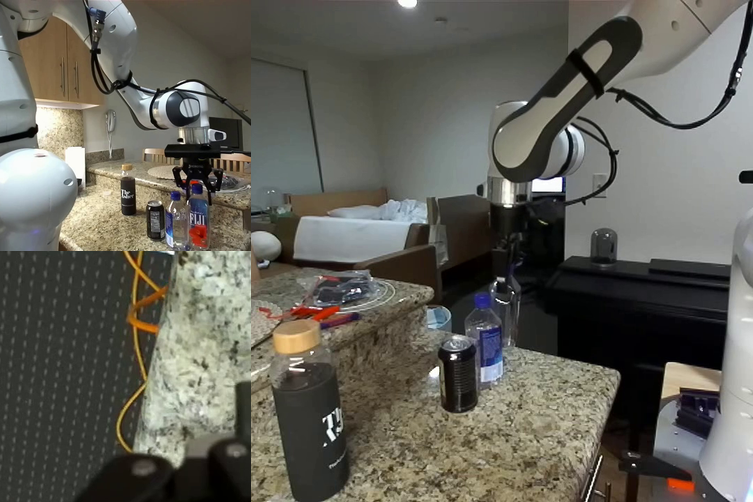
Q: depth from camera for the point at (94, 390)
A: About 136 centimetres
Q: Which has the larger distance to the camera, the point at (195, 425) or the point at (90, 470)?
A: The point at (90, 470)
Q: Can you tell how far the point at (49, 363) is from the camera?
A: About 135 centimetres
